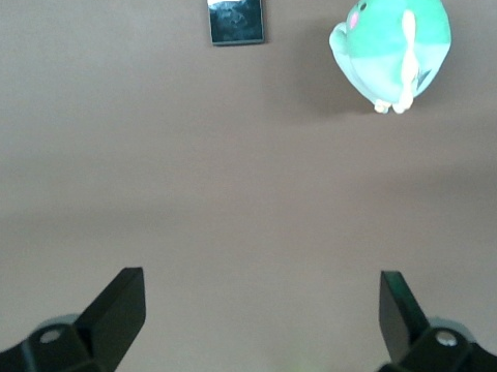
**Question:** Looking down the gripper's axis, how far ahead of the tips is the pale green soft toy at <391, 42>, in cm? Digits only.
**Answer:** 23.3

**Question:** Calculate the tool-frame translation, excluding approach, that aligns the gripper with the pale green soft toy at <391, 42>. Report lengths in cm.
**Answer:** right 10.8, up 12.2

